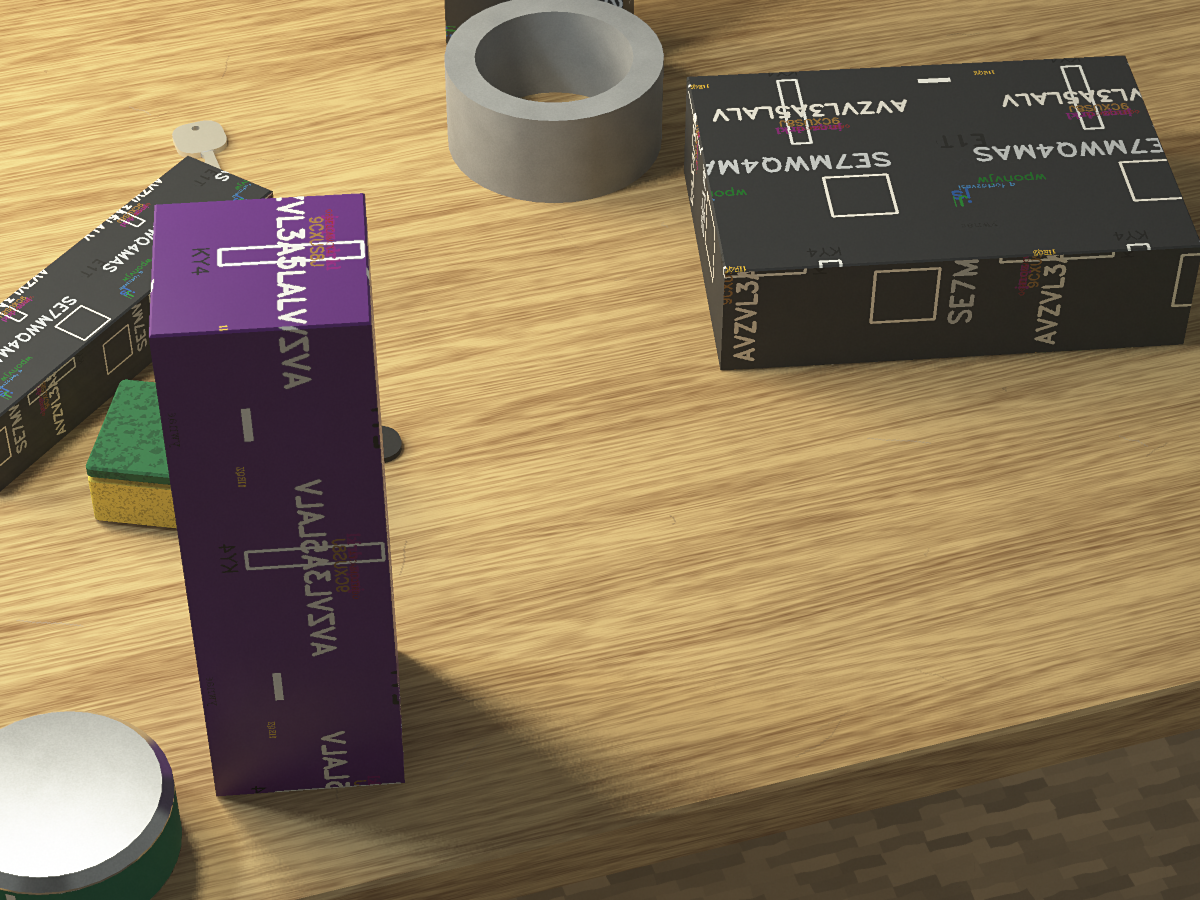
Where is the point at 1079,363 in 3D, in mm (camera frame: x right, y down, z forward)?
(213, -38, 1193)

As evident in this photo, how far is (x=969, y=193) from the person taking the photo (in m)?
1.190

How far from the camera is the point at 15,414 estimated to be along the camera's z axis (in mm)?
1118

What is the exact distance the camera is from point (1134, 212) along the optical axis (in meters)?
1.180

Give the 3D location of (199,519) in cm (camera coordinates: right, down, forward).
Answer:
(-13.6, 2.4, 91.1)

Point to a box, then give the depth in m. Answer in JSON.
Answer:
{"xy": [935, 213], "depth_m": 1.179}

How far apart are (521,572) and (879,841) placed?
0.935 m

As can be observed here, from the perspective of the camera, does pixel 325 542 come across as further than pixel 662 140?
No

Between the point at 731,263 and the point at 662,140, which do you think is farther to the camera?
the point at 662,140

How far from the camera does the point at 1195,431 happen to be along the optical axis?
1.161 metres

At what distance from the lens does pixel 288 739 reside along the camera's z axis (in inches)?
39.02

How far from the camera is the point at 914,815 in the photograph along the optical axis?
198.7 centimetres

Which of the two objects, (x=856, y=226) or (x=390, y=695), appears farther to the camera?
(x=856, y=226)

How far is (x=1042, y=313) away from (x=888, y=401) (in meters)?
0.079

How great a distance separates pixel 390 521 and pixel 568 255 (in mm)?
191

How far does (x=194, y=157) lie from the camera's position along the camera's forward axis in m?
1.302

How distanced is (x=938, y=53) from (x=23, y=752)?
2.067 feet

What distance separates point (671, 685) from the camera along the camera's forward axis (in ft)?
3.450
